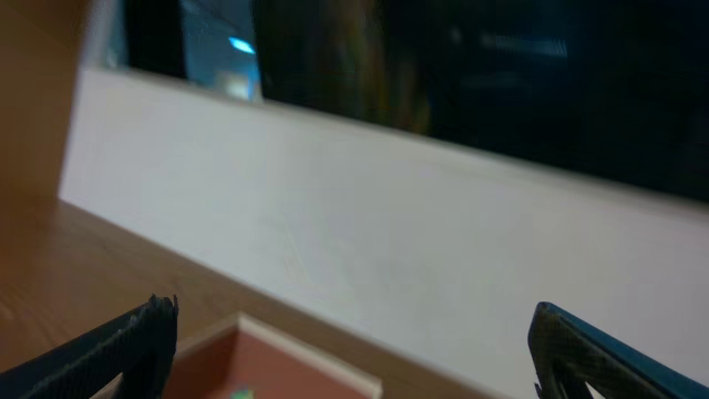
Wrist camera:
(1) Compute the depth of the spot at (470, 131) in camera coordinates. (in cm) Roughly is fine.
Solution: Approximately 67 centimetres
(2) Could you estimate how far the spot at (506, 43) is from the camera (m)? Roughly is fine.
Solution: Approximately 0.65 metres
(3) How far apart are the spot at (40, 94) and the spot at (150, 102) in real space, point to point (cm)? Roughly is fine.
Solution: Approximately 27 centimetres
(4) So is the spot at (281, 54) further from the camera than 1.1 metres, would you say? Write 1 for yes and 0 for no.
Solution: 0
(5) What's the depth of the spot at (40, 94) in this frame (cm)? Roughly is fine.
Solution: Approximately 85 centimetres
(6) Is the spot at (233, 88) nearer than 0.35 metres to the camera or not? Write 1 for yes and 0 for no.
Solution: 0
